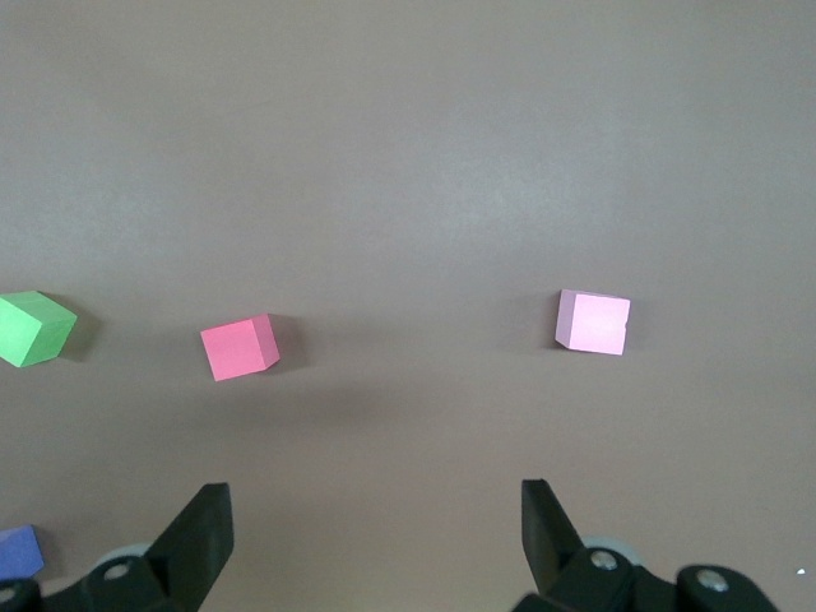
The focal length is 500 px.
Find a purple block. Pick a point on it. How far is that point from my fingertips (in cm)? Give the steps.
Where the fingertips would meet: at (378, 487), depth ≈ 16.4 cm
Purple block: at (593, 319), depth ≈ 53.5 cm
Ahead = object depth − fingertip depth = 53.5 − 16.4 = 37.1 cm
Right of the fingertips ≈ 20.9 cm
Down from the fingertips ≈ -4.7 cm
Distance = √(ahead² + right² + down²) = √(37.1² + 20.9² + (-4.7)²) = 42.8 cm
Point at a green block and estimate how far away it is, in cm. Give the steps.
Position in the image: (35, 325)
Edges: (38, 293), (38, 362)
Size in pixels = 362 − 293 = 69 px
Real size ≈ 8.1 cm
Distance from the camera = focal length × real size ÷ size in pixels = 500 × 8.1 ÷ 69 = 58.7 cm
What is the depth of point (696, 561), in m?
0.63
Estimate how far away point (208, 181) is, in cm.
58.5
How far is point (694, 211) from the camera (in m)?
0.57
